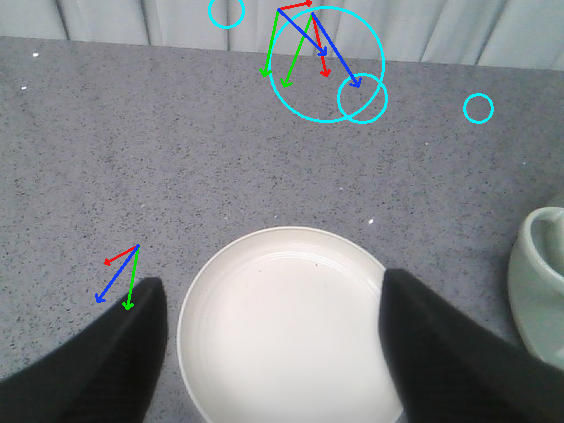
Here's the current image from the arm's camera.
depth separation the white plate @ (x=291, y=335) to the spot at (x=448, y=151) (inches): 6
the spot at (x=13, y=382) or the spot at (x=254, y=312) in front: spot at (x=13, y=382)
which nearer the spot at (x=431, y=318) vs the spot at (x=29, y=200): spot at (x=431, y=318)
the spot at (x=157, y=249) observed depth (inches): 17
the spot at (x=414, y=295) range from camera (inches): 4
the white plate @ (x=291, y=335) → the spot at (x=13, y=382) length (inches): 13
